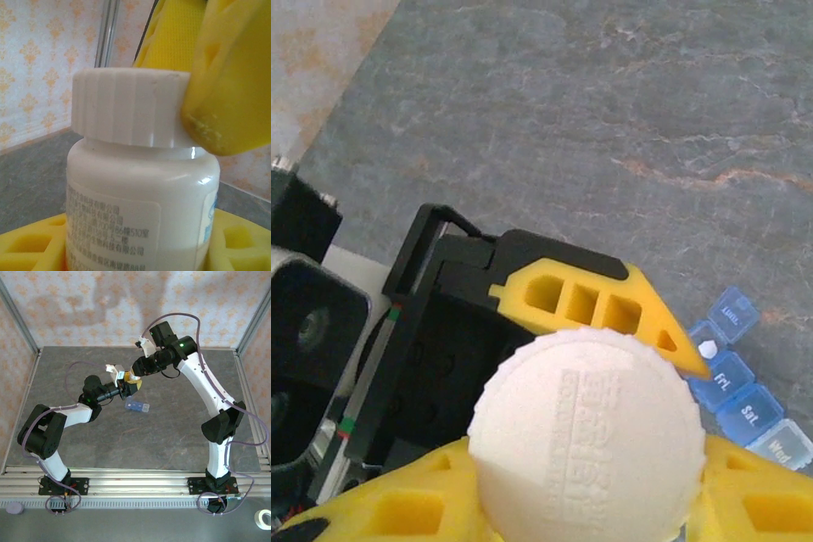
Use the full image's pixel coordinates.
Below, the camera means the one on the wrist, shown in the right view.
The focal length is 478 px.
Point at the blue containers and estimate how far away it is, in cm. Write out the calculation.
Location: (746, 393)
Edge pixels: (734, 395), (763, 432)
Apparent span = sqrt((763 - 734)**2 + (432 - 395)**2) = 47 px
Actual span ~ 3.0 cm
Depth = focal length * actual span / apparent span = 478 * 3.0 / 47 = 30.5 cm
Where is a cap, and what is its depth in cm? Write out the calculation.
Location: (586, 452)
Edge pixels: (479, 483), (700, 421)
Apparent span = sqrt((700 - 479)**2 + (483 - 421)**2) = 230 px
Actual span ~ 3.7 cm
Depth = focal length * actual span / apparent span = 478 * 3.7 / 230 = 7.7 cm
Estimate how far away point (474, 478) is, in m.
0.076
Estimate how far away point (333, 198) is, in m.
0.544
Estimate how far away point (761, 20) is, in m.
0.377
